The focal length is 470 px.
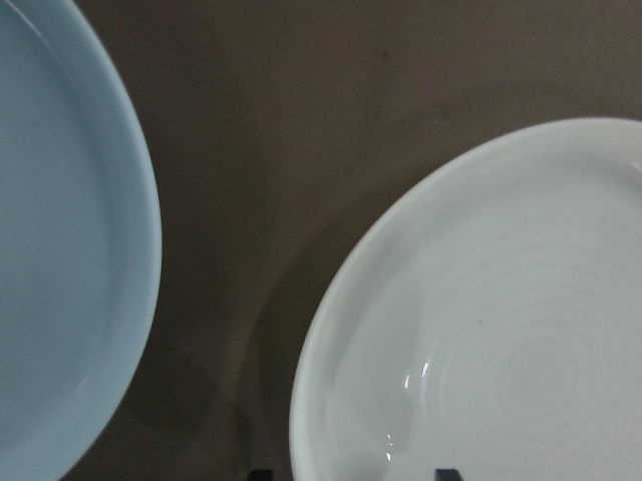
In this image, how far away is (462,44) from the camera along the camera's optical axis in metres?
0.148

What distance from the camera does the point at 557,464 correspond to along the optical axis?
0.555 feet

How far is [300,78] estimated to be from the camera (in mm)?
141

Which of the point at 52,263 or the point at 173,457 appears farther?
the point at 173,457

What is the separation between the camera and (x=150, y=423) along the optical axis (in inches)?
5.97

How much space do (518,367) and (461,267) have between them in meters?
0.042

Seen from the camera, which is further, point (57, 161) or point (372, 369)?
point (372, 369)

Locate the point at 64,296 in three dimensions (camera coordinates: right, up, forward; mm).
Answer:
(-73, -13, 134)

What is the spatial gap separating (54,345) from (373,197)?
0.344ft

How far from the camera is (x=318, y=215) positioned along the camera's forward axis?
15.0 cm

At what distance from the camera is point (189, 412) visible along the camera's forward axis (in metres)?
0.153

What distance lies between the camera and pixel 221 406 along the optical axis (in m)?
0.155

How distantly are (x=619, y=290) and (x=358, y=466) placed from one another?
0.350 ft

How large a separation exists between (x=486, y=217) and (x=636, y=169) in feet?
0.160

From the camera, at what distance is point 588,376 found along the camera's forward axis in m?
0.166

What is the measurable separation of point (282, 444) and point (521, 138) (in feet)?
0.407

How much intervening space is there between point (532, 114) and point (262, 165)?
0.091 m

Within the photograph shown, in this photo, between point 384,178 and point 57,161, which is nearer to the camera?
point 57,161

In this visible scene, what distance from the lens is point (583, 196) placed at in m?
0.151

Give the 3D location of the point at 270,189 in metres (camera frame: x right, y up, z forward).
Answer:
(-0.015, 0.018, 0.146)

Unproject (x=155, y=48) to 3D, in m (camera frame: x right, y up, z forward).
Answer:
(-0.046, 0.057, 0.133)
